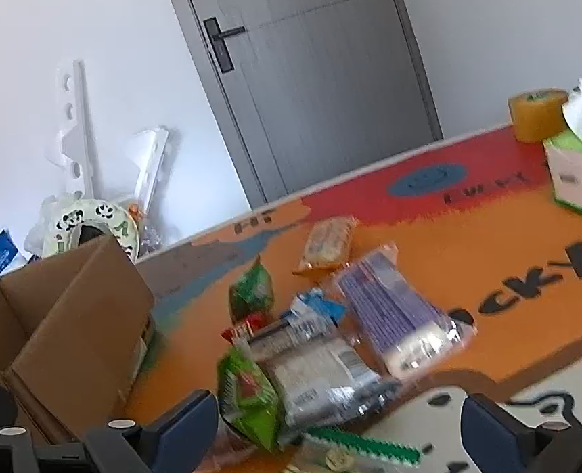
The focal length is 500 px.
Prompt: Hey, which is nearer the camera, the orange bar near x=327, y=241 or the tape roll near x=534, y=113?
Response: the orange bar

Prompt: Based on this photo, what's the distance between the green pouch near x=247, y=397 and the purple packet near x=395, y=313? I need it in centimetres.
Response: 10.2 centimetres

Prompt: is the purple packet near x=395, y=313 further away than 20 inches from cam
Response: nope

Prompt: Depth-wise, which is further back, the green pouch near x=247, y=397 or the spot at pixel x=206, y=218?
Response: the spot at pixel x=206, y=218

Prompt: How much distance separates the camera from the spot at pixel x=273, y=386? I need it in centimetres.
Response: 27.4 centimetres

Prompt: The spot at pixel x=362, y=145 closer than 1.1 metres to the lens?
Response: nope

